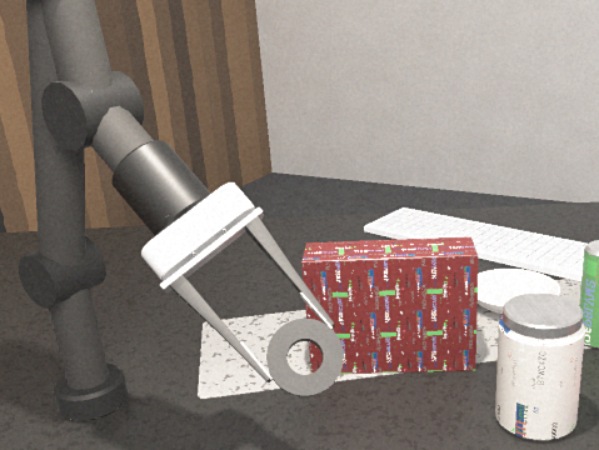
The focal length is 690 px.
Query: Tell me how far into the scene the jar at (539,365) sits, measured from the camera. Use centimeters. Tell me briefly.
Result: The camera is 67.4 cm from the jar at (539,365).
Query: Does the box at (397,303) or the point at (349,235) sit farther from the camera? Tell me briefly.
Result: My answer is the point at (349,235).
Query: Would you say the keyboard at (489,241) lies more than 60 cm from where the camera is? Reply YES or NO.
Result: YES
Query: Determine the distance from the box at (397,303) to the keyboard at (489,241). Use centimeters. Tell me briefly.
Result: Around 43.7 cm.
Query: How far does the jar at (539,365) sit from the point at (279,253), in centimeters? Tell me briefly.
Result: I'd say 28.5 cm.
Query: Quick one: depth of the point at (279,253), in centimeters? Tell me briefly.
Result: I'd say 63.3 cm.
